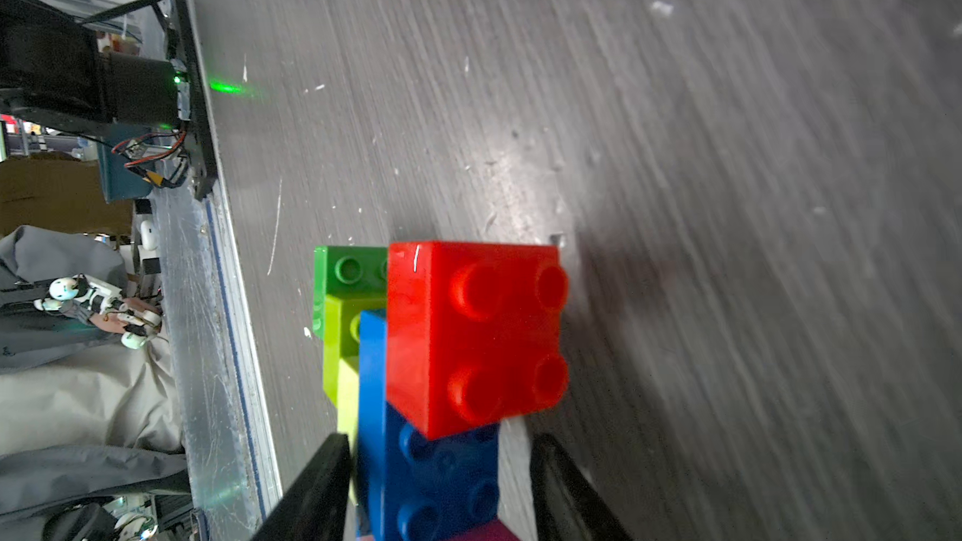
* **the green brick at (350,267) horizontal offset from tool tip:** 3.6 centimetres left
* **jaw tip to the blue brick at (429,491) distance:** 1.9 centimetres
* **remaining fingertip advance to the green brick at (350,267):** 4.5 centimetres
